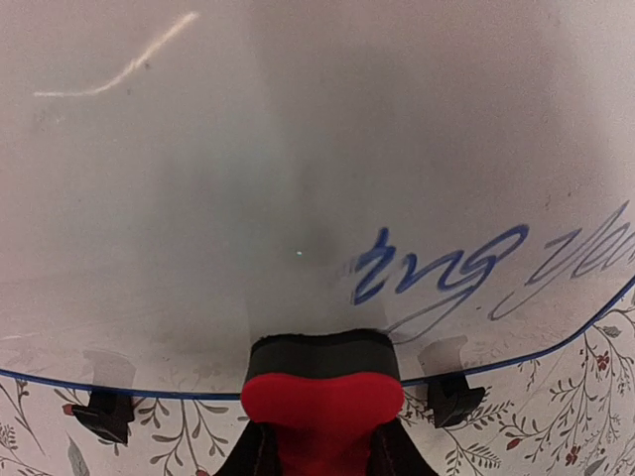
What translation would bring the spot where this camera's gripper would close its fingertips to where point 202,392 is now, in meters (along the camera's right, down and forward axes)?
(-0.044, 0.004, 0.016)

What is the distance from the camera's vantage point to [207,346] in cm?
8.3

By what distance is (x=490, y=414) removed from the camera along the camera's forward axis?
15.4 cm

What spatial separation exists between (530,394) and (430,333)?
5.29 inches

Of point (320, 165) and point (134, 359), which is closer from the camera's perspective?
point (320, 165)

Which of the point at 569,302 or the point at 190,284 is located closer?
the point at 190,284

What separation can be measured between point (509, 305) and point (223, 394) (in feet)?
0.330

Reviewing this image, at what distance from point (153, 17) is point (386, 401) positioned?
0.270ft

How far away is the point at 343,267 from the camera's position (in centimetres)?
6.3

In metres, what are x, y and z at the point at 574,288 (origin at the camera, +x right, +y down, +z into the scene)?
(0.082, 0.016, 0.086)

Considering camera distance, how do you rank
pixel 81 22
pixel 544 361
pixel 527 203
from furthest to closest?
pixel 544 361
pixel 527 203
pixel 81 22

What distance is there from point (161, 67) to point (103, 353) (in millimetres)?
89

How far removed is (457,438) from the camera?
0.495 ft

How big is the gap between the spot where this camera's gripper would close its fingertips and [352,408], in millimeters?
27

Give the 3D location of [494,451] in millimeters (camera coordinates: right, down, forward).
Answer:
(104, 128, 154)

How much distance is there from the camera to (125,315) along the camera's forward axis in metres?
0.070

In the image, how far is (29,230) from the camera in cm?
4.8

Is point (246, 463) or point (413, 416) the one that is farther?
point (413, 416)

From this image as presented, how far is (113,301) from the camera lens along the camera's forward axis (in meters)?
0.066

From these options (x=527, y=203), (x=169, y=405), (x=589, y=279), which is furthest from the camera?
(x=169, y=405)

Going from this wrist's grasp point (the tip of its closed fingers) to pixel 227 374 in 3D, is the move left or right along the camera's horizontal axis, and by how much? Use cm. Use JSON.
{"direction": "left", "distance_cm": 3.0}

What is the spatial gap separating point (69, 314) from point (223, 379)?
53mm

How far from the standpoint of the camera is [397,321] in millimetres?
82

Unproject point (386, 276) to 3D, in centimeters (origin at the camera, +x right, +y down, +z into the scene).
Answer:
(1.4, 0.8, 6.7)

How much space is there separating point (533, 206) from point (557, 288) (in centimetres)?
4.4

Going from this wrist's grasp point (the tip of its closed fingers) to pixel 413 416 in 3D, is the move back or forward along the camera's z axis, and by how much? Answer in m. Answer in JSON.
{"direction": "forward", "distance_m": 0.054}

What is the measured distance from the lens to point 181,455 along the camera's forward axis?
12.9 cm
